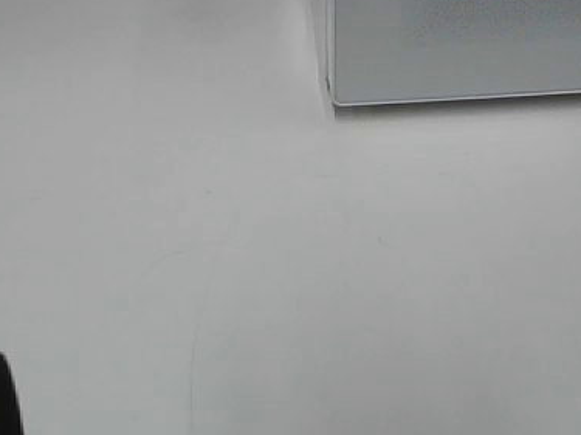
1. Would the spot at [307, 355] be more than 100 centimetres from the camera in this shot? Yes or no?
No
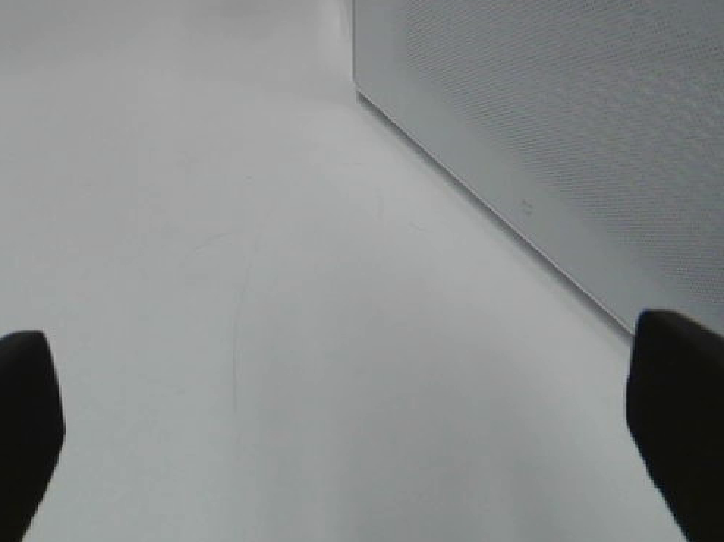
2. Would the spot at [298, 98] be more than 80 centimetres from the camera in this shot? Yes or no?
No
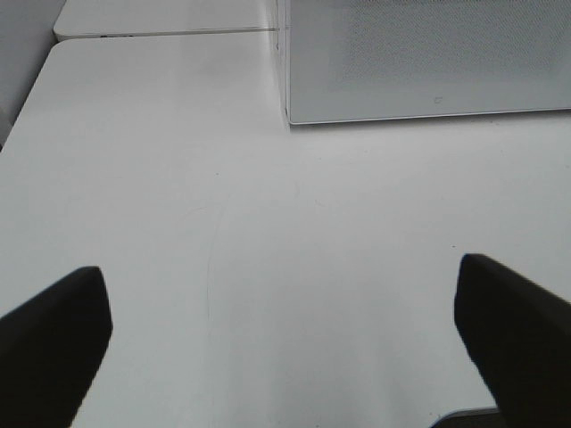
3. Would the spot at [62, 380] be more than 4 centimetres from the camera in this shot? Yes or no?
Yes
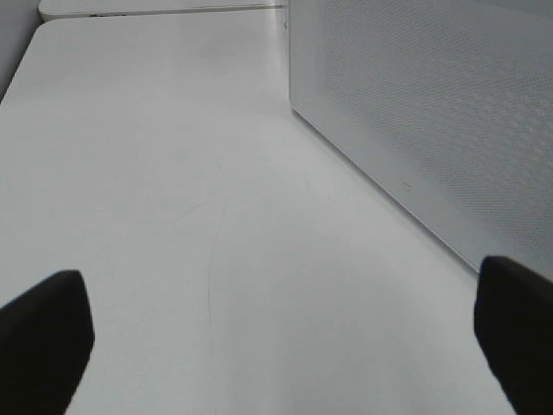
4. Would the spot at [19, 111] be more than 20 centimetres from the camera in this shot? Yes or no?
Yes
